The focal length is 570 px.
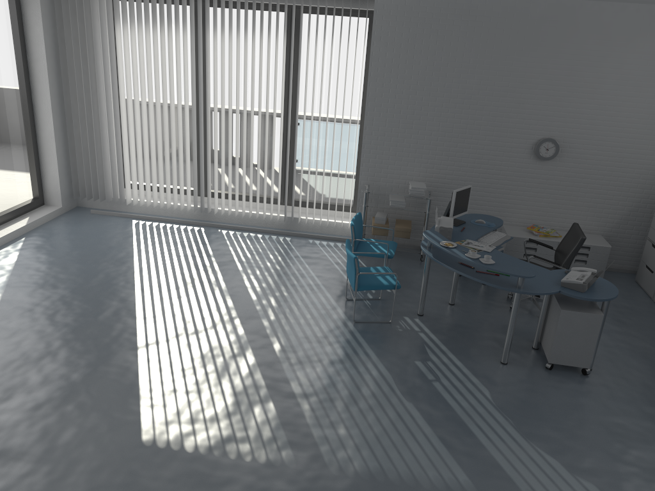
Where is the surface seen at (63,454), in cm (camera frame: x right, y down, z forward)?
(-174, 138, 373)

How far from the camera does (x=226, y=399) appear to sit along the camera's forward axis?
4.38m

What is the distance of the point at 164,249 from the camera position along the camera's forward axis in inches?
280

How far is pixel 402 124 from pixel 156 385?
4.40 metres

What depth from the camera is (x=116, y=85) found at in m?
7.66

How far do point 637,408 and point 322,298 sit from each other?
3.08 meters

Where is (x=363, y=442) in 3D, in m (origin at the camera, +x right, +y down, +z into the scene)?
(0.26, 1.40, 4.03)

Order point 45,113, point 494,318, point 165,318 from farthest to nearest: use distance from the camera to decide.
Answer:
point 45,113
point 494,318
point 165,318

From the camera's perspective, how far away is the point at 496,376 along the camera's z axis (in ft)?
16.2

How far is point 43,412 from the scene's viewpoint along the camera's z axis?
4.11 m

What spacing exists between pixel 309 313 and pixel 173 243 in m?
2.46

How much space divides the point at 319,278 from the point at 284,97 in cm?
271

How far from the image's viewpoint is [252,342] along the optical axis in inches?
204

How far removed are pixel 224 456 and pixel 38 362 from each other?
196 centimetres

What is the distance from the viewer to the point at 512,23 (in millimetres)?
6583

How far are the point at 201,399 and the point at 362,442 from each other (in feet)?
4.19

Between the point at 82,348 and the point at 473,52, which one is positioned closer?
the point at 82,348

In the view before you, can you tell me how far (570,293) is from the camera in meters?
4.83

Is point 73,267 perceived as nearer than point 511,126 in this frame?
Yes

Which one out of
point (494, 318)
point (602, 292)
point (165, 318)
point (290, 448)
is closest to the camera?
point (290, 448)

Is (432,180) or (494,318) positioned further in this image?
(432,180)

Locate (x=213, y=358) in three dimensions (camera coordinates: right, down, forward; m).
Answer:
(-0.98, 0.98, 4.91)

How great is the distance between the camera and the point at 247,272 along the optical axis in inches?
261
